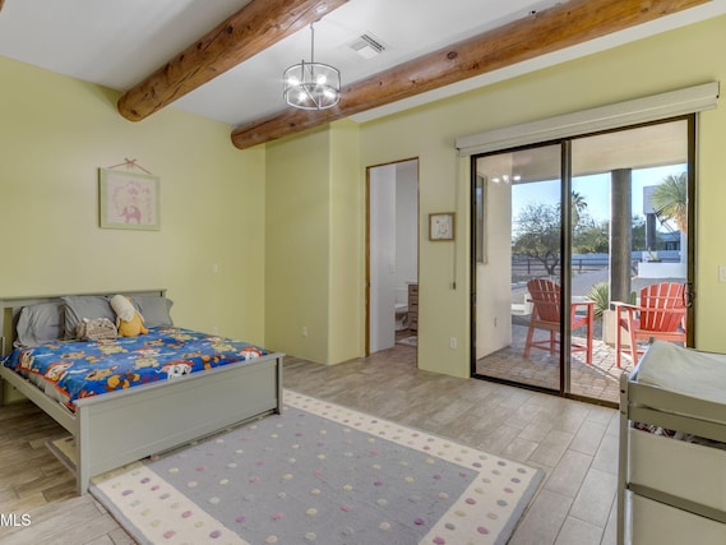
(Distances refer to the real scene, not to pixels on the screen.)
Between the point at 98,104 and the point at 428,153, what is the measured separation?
10.9ft

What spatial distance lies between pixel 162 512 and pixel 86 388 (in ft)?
2.63

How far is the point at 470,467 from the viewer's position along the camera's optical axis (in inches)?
91.8

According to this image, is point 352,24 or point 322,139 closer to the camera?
point 352,24

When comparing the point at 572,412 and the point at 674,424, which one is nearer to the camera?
the point at 674,424

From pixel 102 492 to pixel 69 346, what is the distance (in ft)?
4.63

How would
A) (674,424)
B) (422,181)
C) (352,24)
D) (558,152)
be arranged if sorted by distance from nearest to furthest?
(674,424), (352,24), (558,152), (422,181)

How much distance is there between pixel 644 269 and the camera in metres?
3.26

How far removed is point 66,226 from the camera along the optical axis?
11.6 ft

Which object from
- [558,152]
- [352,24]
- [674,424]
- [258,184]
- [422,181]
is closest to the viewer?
[674,424]

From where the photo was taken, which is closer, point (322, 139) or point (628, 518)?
point (628, 518)

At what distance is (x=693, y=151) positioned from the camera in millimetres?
2961

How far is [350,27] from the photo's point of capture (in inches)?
111

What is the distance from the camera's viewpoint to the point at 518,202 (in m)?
3.88

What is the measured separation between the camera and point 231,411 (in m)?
2.74

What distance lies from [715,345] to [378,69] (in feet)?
11.0

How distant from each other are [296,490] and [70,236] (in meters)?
3.17

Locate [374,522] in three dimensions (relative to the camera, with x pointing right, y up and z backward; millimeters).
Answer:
(50, -1167, -1842)

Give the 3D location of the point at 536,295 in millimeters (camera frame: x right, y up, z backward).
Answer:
(1644, -220, -3829)

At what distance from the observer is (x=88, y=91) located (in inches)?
144

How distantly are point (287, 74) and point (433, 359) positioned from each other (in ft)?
10.1

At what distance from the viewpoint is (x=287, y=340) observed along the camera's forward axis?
5018 millimetres

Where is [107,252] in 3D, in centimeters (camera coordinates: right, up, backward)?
(-254, 20, -381)
